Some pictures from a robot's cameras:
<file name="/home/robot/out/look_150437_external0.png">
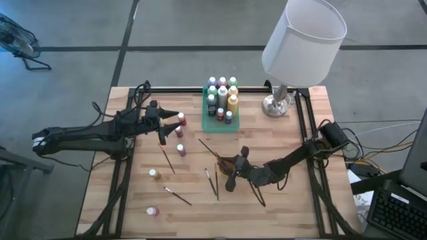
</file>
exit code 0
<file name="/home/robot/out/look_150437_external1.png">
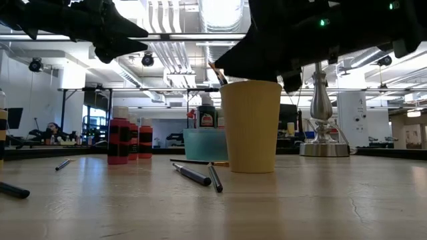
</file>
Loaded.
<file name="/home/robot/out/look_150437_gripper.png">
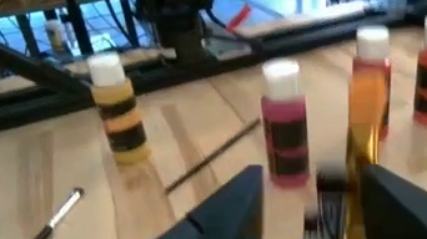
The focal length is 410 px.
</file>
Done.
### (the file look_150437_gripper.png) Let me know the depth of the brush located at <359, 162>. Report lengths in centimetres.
10.5

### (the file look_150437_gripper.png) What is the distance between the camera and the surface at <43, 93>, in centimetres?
53.3

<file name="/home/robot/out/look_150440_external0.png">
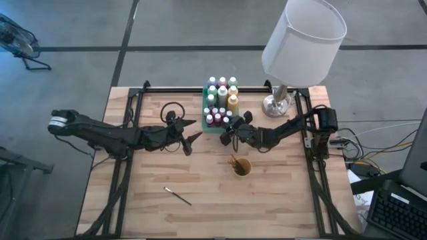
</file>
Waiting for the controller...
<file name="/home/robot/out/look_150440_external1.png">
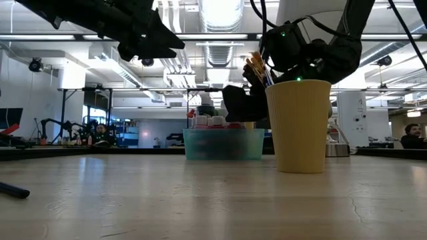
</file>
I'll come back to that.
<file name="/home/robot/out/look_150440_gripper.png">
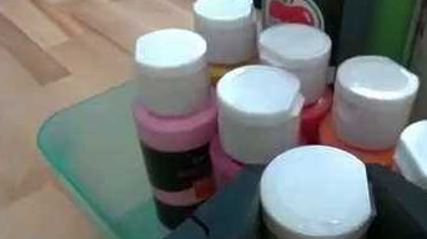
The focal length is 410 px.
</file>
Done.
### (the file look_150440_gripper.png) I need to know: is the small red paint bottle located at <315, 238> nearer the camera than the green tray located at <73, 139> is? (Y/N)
Y

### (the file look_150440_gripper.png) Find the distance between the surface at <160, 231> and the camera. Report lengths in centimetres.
20.2

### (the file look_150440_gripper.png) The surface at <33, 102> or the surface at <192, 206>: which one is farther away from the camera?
surface at <33, 102>

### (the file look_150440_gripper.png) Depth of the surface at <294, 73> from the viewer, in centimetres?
13.5

